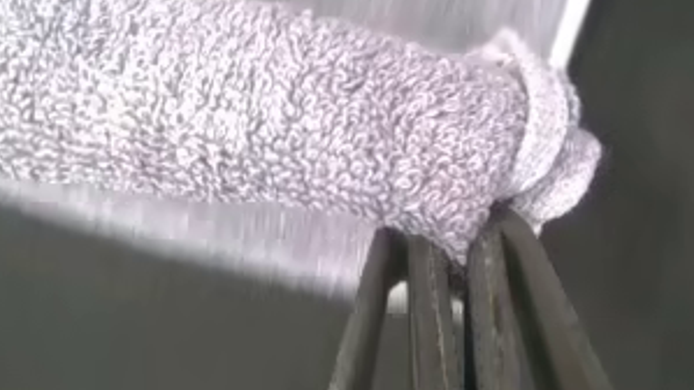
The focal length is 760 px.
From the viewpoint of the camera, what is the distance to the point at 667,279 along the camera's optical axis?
22.1cm

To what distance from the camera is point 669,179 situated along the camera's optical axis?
217 millimetres

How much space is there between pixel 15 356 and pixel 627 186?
20.7cm

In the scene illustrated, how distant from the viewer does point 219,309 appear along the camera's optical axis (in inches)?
9.61

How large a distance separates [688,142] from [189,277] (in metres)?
0.158

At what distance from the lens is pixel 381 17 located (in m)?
0.222

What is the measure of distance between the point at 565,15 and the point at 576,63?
0.014 metres

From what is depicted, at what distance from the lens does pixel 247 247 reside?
239mm

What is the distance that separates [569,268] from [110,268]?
0.479 feet

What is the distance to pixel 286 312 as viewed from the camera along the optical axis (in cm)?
24.1

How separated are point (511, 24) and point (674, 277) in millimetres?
89

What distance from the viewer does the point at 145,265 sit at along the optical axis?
0.806 ft

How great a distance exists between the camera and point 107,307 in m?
0.250

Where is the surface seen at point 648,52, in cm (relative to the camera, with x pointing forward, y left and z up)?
(21.4, -8.6, 4.0)

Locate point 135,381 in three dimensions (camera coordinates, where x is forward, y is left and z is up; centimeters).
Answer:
(25.3, 7.1, -6.3)

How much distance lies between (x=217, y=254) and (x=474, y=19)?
106mm

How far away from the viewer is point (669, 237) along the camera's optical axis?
8.63 inches

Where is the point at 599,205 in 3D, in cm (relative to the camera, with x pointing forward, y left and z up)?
(22.1, -7.5, -0.3)
